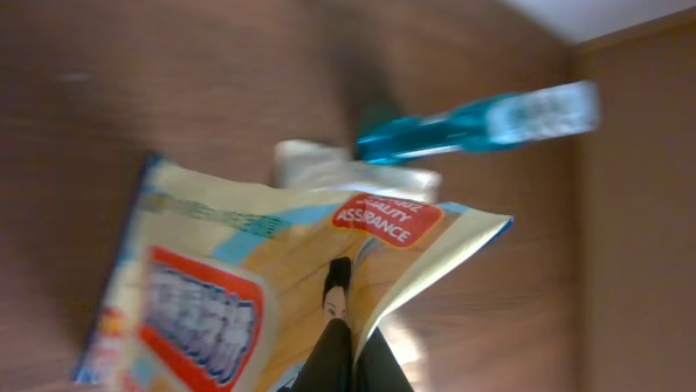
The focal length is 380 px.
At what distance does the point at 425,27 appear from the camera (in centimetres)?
41.1

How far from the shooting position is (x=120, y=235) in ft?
0.752

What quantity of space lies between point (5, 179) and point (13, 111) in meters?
0.036

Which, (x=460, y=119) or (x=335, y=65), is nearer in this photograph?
(x=460, y=119)

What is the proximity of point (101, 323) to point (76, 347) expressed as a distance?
0.017 meters

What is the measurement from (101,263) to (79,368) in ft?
0.193

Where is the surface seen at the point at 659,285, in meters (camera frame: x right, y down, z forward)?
(0.482, 0.139, 0.576)

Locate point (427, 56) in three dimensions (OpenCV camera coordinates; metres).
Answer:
(0.086, -0.152, 0.410)

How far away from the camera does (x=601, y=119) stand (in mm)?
637

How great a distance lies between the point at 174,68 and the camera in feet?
0.827

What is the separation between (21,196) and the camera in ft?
0.663

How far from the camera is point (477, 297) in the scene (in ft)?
1.476

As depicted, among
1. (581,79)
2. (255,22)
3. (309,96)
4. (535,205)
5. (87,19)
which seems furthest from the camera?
(581,79)

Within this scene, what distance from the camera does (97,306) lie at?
0.723 ft

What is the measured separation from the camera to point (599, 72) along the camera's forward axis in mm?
640

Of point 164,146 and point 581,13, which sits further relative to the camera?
point 581,13

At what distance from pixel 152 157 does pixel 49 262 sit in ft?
0.263
